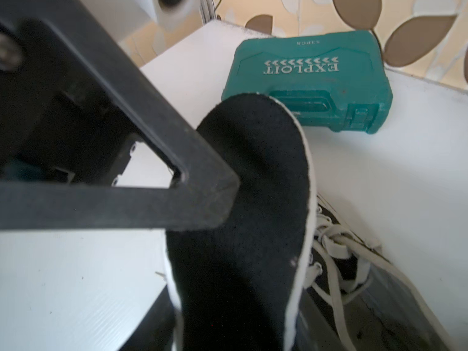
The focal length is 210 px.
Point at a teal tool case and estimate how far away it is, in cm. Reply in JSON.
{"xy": [322, 74], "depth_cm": 32.8}
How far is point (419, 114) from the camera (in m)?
0.322
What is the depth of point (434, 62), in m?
0.343
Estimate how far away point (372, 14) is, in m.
0.362
